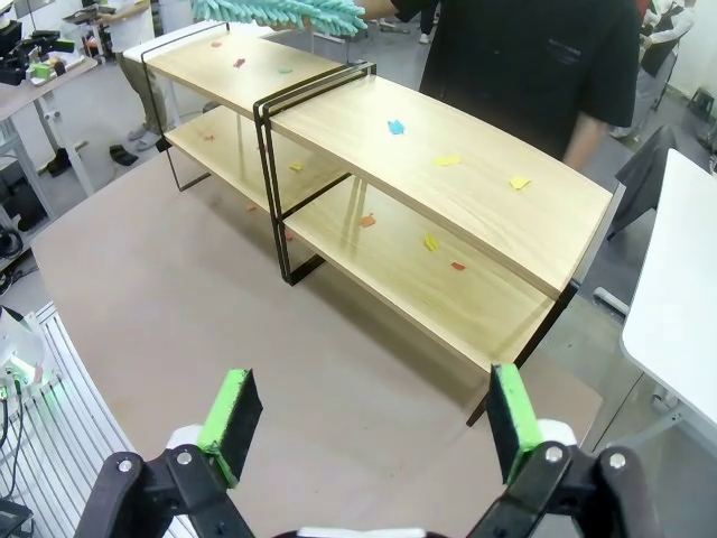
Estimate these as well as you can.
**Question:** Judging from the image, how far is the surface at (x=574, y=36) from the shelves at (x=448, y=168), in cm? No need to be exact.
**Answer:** About 40 cm.

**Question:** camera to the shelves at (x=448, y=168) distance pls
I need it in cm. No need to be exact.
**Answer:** About 43 cm.

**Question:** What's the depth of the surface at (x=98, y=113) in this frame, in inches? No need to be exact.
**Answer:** About 101 in.

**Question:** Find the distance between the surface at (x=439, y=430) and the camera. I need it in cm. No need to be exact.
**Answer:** About 58 cm.

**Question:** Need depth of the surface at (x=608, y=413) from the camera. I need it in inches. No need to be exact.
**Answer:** About 50 in.

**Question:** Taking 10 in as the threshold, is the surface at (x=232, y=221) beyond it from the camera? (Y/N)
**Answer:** Y.

